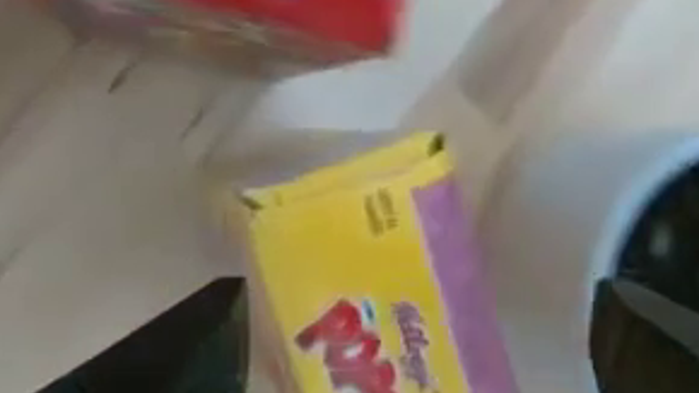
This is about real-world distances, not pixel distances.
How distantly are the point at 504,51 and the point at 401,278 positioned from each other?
0.158 m

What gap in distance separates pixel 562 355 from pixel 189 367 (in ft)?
0.778

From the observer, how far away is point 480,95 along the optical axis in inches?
10.85

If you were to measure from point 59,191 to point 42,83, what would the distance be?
0.111ft

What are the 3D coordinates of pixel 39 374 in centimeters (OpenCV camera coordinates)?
(-9.7, 5.6, 24.5)

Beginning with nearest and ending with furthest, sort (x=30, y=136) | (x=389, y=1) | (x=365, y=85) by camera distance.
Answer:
(x=389, y=1)
(x=30, y=136)
(x=365, y=85)

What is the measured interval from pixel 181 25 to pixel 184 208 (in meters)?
0.091

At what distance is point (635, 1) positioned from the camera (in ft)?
0.947

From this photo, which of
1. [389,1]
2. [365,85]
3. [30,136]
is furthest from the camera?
[365,85]

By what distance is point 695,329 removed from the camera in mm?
87

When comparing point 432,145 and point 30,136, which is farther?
point 30,136

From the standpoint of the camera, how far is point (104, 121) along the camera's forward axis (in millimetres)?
244

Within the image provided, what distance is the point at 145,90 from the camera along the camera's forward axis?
246 mm

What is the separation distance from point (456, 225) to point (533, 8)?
16.1 cm

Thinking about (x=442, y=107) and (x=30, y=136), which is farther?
(x=442, y=107)

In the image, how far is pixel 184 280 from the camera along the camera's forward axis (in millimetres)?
254

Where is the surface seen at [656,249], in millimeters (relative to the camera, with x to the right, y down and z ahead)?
(84, 14, 213)

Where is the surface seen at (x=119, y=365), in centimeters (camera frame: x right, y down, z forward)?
(-2.3, 1.7, 7.7)

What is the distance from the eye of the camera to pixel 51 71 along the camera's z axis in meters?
0.239

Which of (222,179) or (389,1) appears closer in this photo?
(389,1)

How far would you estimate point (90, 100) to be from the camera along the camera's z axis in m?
0.242

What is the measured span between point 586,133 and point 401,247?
0.170 metres

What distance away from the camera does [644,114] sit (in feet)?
0.962
